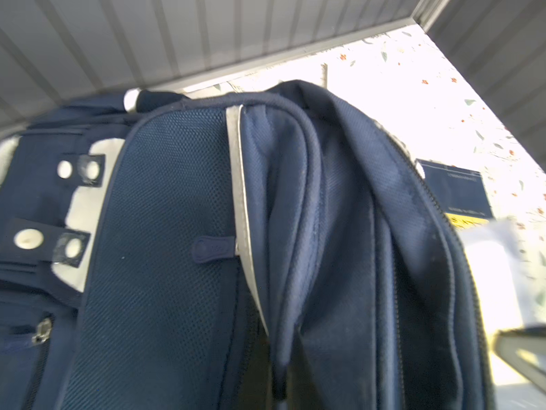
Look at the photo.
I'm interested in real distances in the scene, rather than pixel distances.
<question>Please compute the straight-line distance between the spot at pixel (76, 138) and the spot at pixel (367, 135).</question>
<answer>0.290 m</answer>
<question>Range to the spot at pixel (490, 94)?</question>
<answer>0.504 m</answer>
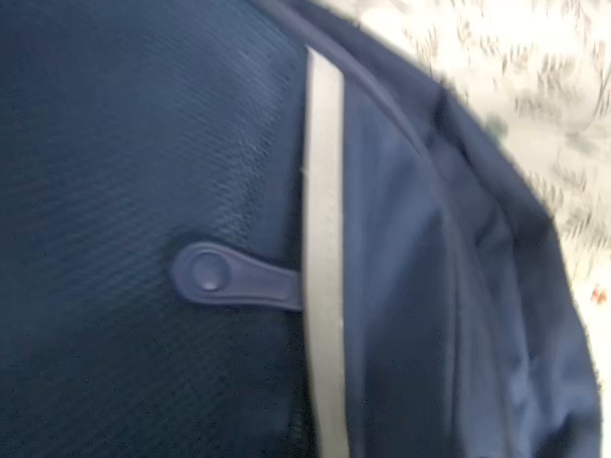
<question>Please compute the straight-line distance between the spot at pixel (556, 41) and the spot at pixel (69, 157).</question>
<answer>0.340 m</answer>
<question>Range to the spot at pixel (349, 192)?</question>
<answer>0.114 m</answer>
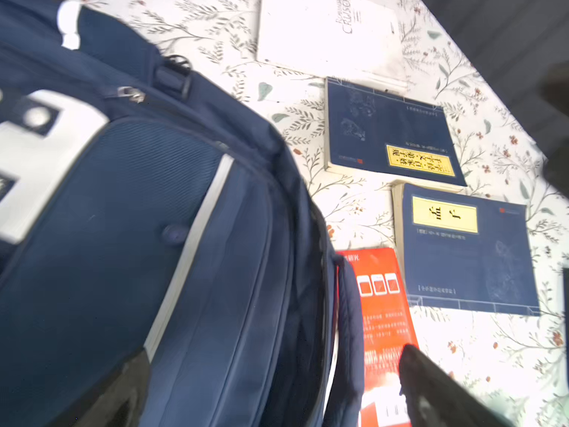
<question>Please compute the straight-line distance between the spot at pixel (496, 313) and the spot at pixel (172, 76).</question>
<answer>0.433 m</answer>
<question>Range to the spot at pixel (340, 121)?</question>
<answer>0.323 m</answer>
